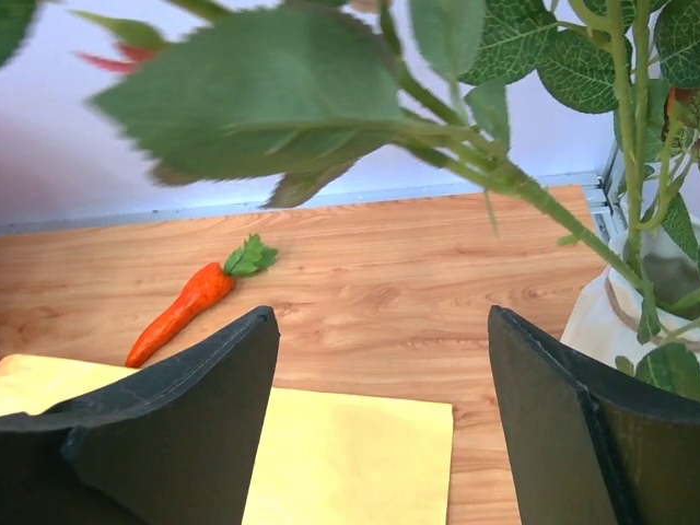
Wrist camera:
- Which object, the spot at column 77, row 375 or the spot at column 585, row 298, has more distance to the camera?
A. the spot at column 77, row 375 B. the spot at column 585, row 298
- A
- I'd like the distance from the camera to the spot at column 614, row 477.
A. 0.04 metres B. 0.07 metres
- B
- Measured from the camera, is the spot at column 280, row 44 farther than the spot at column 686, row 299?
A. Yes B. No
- B
